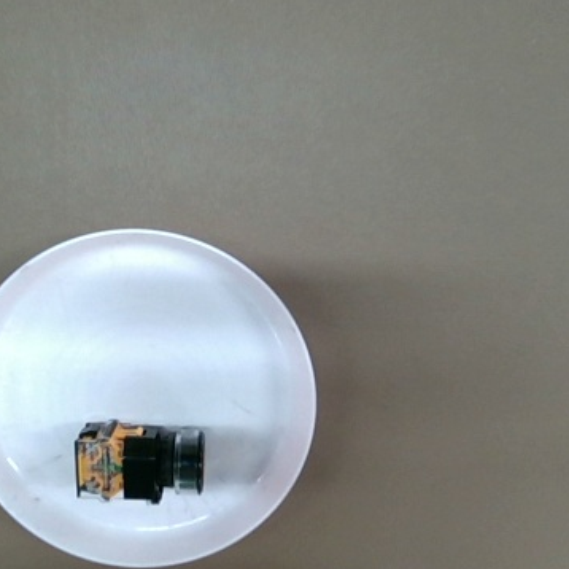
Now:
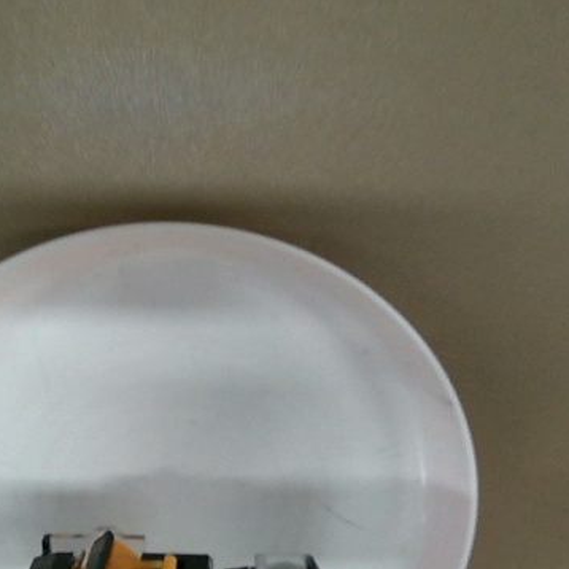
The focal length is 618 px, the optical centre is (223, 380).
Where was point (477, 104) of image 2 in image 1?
[306, 165]
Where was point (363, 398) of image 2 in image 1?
[252, 332]
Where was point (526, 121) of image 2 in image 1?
[335, 174]
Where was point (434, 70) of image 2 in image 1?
[280, 148]
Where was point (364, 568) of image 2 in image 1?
[260, 442]
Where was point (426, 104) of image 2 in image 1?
[277, 165]
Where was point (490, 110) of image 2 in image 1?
[313, 168]
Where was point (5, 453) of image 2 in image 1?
[44, 365]
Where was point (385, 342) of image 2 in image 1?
[259, 297]
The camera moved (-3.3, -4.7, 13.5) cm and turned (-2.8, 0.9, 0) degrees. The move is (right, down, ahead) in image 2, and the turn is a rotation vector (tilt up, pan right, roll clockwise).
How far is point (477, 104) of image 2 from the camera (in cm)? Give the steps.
Same point in image 1: (306, 165)
Lens distortion: small
Corrected for the turn = (306, 165) rotated by (2.8, -0.9, 0) degrees = (298, 131)
Disparity in x = 298 - 477 = -179 px
Pixels from centre = 298 - 223 = 75 px
Depth = (focal length * move right - pixels from centre * move ahead) / disparity = (618 * (-3.3) - 75 * 13.5) / (-179) = (-2039.4 - 1012.5) / (-179) = -3051.9 / (-179) = 17.0 cm
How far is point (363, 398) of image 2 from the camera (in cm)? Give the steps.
Same point in image 1: (252, 332)
Lens distortion: small
Corrected for the turn = (252, 332) rotated by (2.8, -0.9, 0) degrees = (242, 302)
Disparity in x = 242 - 363 = -121 px
Pixels from centre = 242 - 223 = 19 px
Depth = (focal length * move right - pixels from centre * move ahead) / disparity = (618 * (-3.3) - 19 * 13.5) / (-121) = (-2039.4 - 256.5) / (-121) = -2295.9 / (-121) = 19.0 cm
